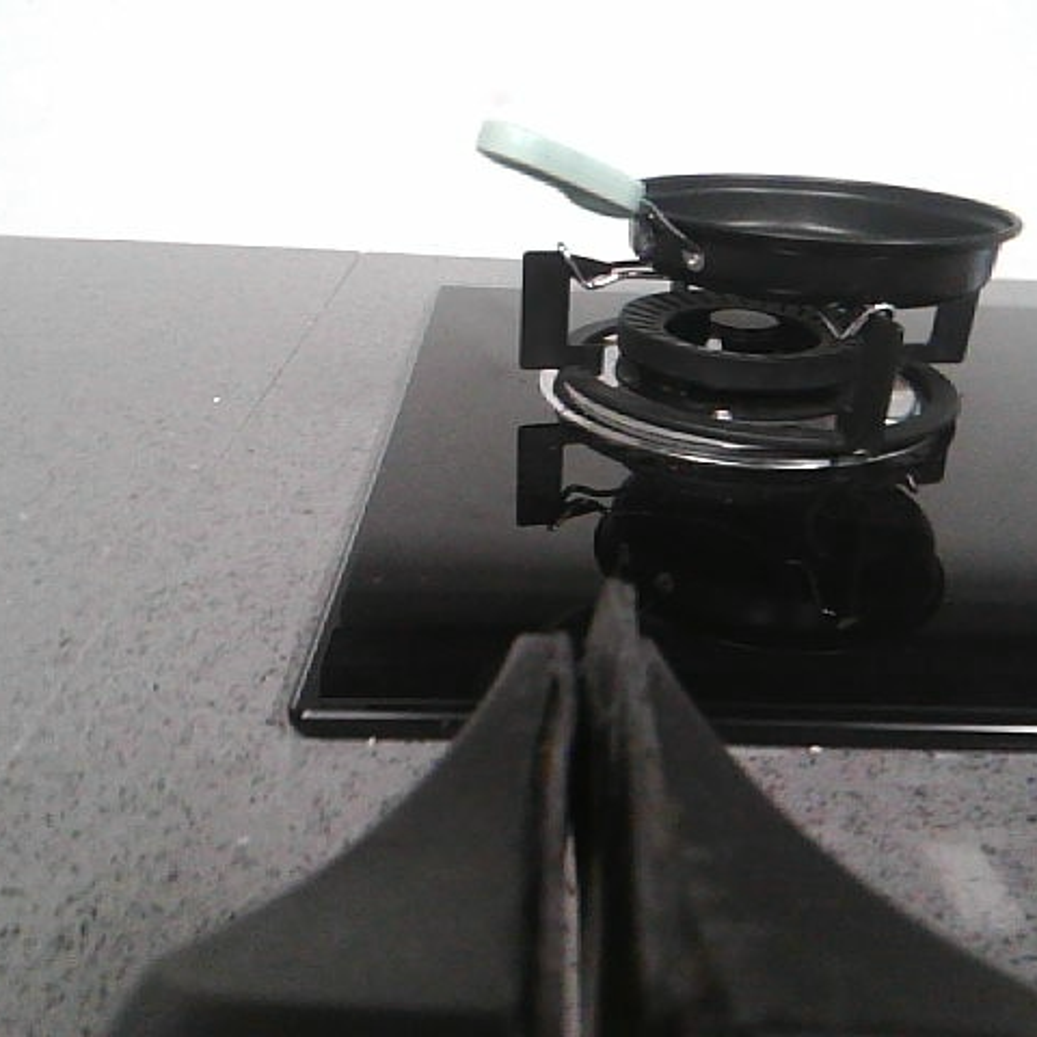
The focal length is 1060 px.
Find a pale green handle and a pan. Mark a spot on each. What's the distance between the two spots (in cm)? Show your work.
Pale green handle: pixel (590, 182), depth ~ 37.4 cm
Pan: pixel (806, 260), depth ~ 38.1 cm
Offset across the image ~ 8.2 cm
Depth offset = 38.1 - 37.4 = 0.7 cm
Straight-line distance = sqrt(offset across the image**2 + depth offset**2) = sqrt(8.2**2 + 0.7**2) = 8.2 cm
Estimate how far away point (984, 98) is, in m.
0.700
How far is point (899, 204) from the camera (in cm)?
48.7
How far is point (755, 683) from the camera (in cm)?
27.6
